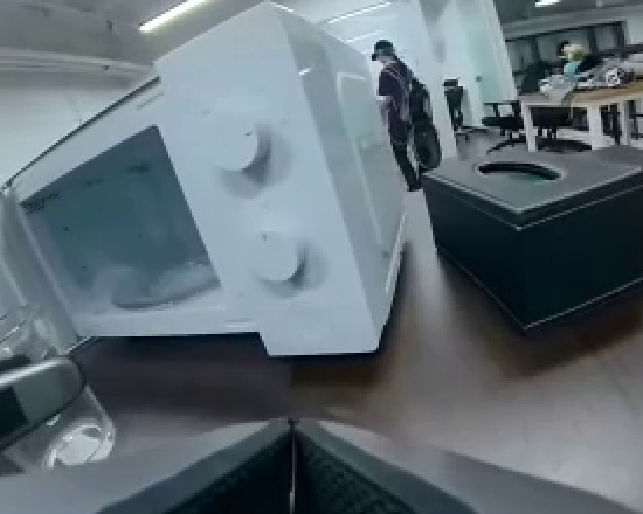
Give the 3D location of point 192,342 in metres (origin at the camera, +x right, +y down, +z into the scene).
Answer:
(-0.144, 0.097, 0.378)

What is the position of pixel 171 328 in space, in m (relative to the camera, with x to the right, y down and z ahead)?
(-0.164, 0.079, 0.364)

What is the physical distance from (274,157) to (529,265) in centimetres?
18.1

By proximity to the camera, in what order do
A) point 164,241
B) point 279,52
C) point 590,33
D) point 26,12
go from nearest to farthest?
point 279,52
point 164,241
point 26,12
point 590,33

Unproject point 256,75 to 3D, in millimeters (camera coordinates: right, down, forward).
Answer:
(-38, -108, 193)

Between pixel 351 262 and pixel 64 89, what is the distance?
5.114m

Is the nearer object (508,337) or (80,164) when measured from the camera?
(508,337)

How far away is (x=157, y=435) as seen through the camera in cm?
24.6

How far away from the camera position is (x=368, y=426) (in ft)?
0.695

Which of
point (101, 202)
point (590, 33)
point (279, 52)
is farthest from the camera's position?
point (590, 33)

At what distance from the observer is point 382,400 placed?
0.230 metres

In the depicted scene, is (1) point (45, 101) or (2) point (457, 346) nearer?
(2) point (457, 346)

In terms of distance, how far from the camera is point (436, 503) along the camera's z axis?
0.207 feet

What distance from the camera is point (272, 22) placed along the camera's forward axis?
0.176 meters

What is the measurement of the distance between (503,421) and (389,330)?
0.132m

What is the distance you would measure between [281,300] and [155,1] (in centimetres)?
558.3

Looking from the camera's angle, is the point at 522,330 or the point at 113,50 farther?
the point at 113,50

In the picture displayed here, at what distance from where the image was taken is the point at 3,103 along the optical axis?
2.789 m

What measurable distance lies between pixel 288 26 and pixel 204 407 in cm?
28.3

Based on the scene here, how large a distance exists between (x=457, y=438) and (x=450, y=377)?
2.04 inches

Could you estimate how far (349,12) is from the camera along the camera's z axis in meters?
4.153

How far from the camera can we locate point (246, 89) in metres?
0.197

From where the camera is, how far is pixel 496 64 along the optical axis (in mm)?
4371
